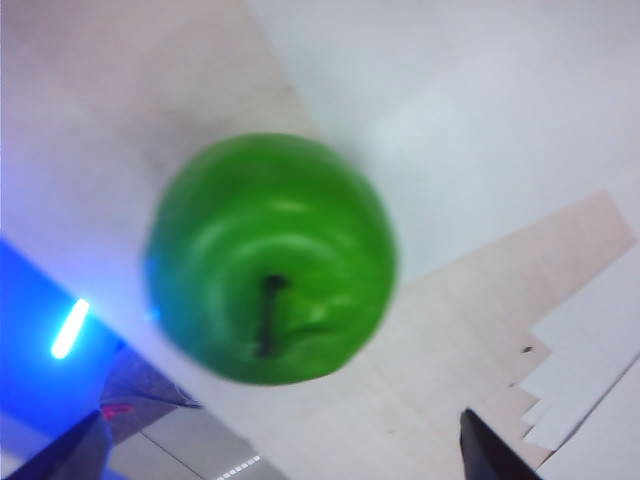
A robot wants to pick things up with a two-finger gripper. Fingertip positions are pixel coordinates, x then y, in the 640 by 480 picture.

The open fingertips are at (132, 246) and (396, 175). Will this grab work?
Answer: Yes

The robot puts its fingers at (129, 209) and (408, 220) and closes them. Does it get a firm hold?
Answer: Yes

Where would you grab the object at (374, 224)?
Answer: [[127, 245], [408, 249]]

